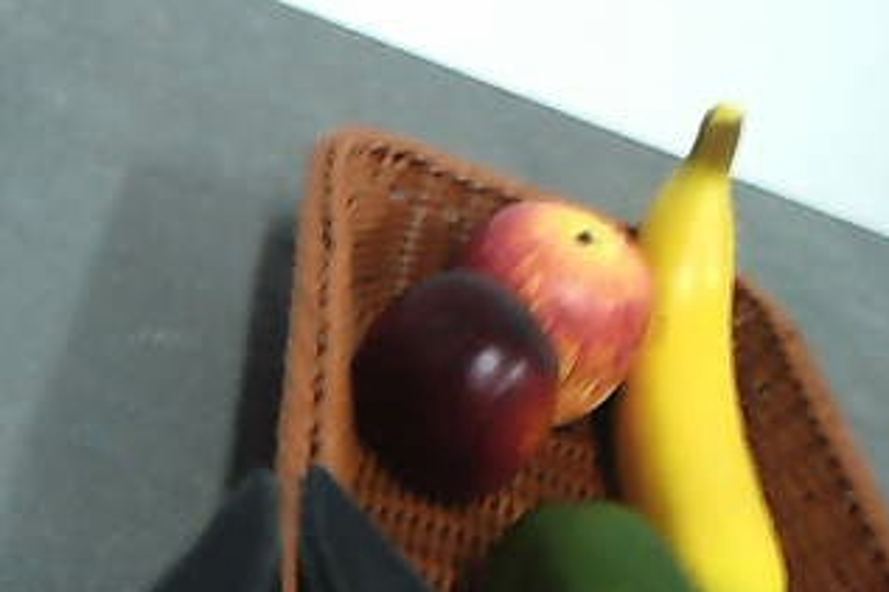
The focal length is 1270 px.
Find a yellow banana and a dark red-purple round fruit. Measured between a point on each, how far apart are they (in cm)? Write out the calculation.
Yellow banana: pixel (682, 450), depth ≈ 41.4 cm
Dark red-purple round fruit: pixel (452, 374), depth ≈ 37.7 cm
Difference across the image ≈ 8.4 cm
Depth difference = 41.4 - 37.7 = 3.7 cm
Distance = √(difference across the image² + depth difference²) = √(8.4² + 3.7²) = 9.2 cm
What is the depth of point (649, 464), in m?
0.420
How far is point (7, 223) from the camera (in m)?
0.461
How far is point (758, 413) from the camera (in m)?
0.459
